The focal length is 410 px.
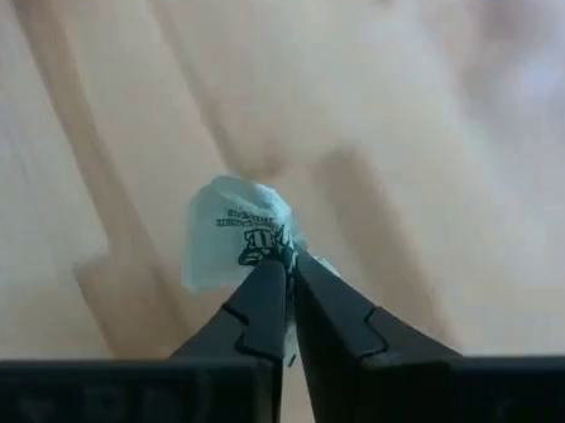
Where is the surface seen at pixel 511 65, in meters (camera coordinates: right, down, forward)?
(0.085, -0.055, 0.158)

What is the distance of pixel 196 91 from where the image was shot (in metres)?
0.136

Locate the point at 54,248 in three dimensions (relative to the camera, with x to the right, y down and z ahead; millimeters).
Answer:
(-69, 11, 121)

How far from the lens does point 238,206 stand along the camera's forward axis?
111mm

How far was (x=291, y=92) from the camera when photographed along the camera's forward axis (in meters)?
0.142

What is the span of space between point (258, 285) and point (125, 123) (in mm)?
78

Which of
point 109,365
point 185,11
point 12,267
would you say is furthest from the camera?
point 185,11

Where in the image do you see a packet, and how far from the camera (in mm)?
[234,240], 111 mm

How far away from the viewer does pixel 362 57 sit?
148 millimetres

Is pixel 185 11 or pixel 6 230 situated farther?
pixel 185 11

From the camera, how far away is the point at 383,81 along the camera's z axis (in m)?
0.148

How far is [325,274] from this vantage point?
0.306 feet

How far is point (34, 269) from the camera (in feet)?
0.390

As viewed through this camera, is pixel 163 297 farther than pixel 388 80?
No

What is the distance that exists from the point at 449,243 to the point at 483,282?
0.017 m

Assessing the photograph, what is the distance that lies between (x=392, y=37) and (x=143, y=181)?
0.336 feet

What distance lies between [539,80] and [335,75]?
0.259 feet

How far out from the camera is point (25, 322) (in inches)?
4.58
